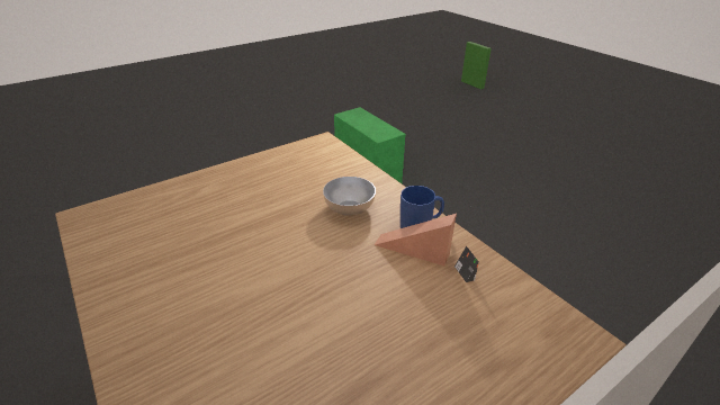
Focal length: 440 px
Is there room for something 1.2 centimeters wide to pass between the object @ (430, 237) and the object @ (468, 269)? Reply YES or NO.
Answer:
YES
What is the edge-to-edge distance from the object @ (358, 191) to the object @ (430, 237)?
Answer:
7.8 centimeters
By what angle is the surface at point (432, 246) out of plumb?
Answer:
0 deg
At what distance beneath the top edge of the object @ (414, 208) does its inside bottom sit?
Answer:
9.5 centimeters
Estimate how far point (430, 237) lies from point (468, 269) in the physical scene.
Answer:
11.0 centimeters
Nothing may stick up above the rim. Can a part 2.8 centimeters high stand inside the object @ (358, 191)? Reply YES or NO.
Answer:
YES
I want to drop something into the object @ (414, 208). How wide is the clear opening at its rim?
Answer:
8.3 centimeters
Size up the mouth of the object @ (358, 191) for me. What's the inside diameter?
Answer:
13.8 centimeters
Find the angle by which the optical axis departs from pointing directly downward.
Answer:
54 deg
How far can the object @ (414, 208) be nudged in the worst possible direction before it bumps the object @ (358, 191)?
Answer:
7.5 centimeters
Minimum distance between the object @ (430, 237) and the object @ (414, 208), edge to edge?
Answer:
2.5 centimeters
